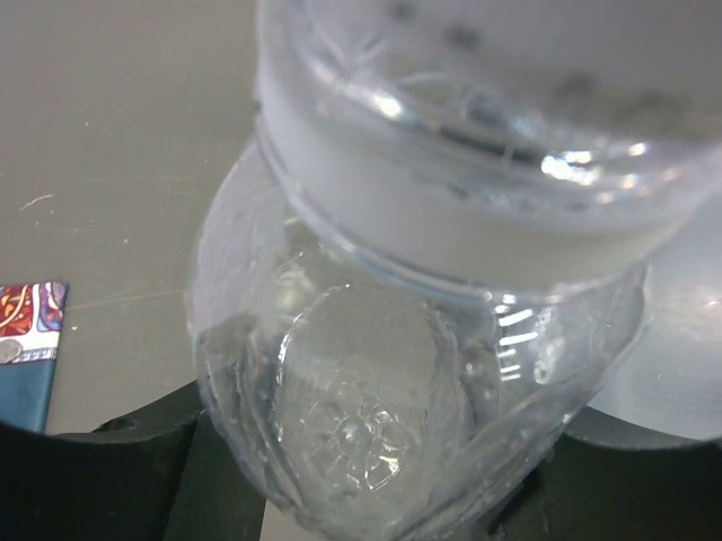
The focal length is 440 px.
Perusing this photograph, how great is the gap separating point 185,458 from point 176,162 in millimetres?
542

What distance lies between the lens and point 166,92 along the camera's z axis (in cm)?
57.6

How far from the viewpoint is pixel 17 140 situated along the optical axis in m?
0.557

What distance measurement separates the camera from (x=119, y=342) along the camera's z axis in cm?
48.3

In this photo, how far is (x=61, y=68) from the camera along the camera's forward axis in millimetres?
590

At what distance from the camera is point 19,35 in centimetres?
60.7

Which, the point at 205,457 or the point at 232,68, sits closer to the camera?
the point at 205,457

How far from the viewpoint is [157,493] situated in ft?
0.216

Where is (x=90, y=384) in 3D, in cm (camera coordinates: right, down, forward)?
(-29.7, 12.2, 47.0)

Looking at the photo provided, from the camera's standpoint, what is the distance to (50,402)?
46.4 cm

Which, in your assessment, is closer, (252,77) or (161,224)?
(161,224)

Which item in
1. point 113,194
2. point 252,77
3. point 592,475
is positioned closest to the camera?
point 592,475

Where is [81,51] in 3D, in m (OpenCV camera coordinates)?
(-0.391, -0.302, 0.598)

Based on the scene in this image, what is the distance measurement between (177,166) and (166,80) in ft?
0.439

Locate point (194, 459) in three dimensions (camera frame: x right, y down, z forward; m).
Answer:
(-0.030, 0.033, 0.077)

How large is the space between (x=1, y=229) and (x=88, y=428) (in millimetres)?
268

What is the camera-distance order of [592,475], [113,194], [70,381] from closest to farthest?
1. [592,475]
2. [70,381]
3. [113,194]

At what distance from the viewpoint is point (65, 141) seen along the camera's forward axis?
55.6 centimetres

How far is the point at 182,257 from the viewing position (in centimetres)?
51.0

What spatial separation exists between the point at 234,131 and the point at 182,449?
54.6cm

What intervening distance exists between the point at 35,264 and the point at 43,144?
0.533ft

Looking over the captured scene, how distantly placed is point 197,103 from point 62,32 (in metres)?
0.237

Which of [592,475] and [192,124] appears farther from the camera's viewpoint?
[192,124]
